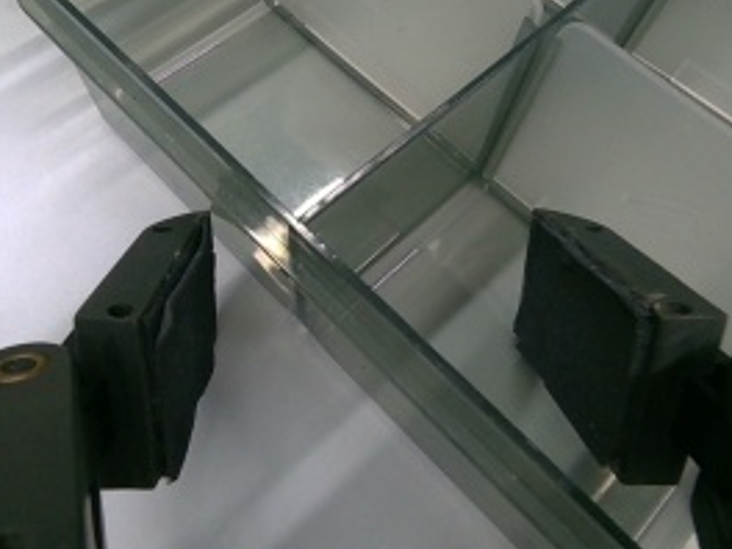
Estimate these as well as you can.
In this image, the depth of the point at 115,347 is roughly 2.4 inches.
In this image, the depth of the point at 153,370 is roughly 2.5 inches.
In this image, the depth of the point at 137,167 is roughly 4.7 inches.
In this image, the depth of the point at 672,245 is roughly 3.7 inches.
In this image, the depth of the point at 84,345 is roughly 2.4 inches.
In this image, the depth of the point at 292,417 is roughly 4.0 inches.
